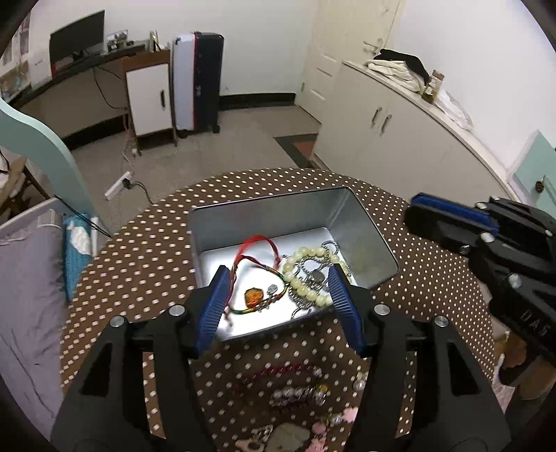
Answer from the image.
Let me know the depth of the spot at (324, 359). No need to be exact. Answer: 0.15 m from the camera.
What's the camera's distance to the grey metal box seen at (368, 223)? No need to be exact. Answer: Roughly 0.17 m from the viewpoint.
Let me check the distance from the table seen at (139, 250) to the grey metal box seen at (368, 223). No need to be exact. Answer: Looks like 0.22 m.
Am I right that the table seen at (139, 250) is closer to the camera than the spot at (269, 121), or not? Write 1 for yes and 0 for no. Answer: 1
What is the distance between the camera and the orange charm seen at (255, 296)? No need to be exact. Answer: Approximately 0.17 m.
Give the depth of the spot at (209, 188) relative to the camera. No need to be exact. Answer: Somewhere near 0.25 m.
In this image, which is closer: the spot at (186, 272) or the spot at (208, 301)? Answer: The spot at (208, 301) is nearer.
Tell me how far into the scene the spot at (435, 167) sits, measured from the camera. No need to be exact. Answer: 0.72 m, roughly.
